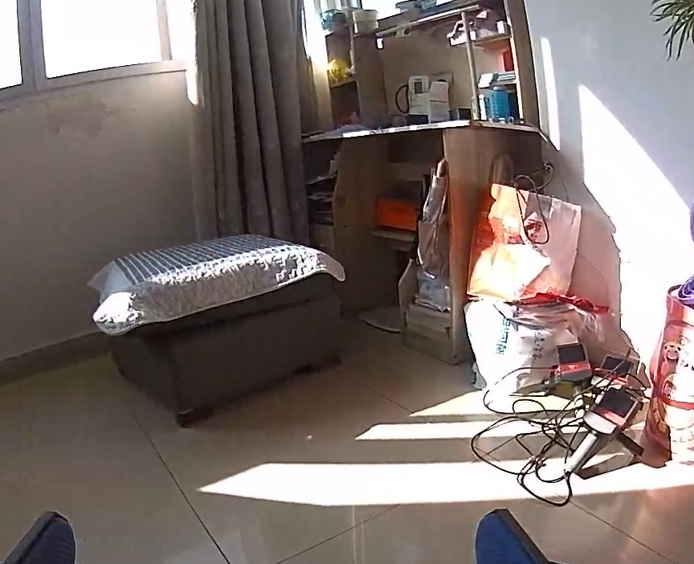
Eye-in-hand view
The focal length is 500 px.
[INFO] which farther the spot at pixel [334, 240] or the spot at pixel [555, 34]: The spot at pixel [334, 240]
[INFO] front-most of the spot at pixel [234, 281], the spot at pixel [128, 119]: The spot at pixel [234, 281]
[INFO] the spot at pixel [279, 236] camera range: 6.1 feet
